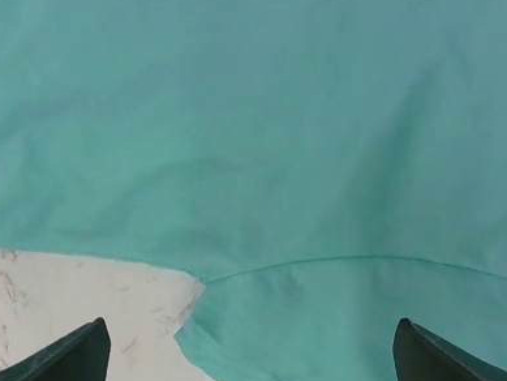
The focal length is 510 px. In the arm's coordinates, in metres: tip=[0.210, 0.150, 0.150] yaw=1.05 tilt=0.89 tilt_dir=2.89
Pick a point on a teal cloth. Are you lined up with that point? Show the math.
Teal cloth: at (366, 138)
Where the gripper would land, going straight down: (332, 296)
Error right in the picture: about 0.020 m
Error up in the picture: about 0.083 m
Picture right, in the arm's axes = (cos(yaw), sin(yaw)) = (cos(1.05), sin(1.05)) = (0.498, 0.867)
Picture up, in the arm's axes = (-sin(yaw), cos(yaw)) = (-0.867, 0.498)
Move = error right * picture right + error up * picture up = 0.020 * (0.498, 0.867) + 0.083 * (-0.867, 0.498) = (-0.062, 0.059) m
New position = tip + move = (0.210, 0.150) + (-0.062, 0.059) = (0.148, 0.209) m
Length of the move = sqrt((-0.062)^2 + 0.059^2) = 0.086 m
Lined up (within 0.02 m)? 0.086 >= 0.02, so no
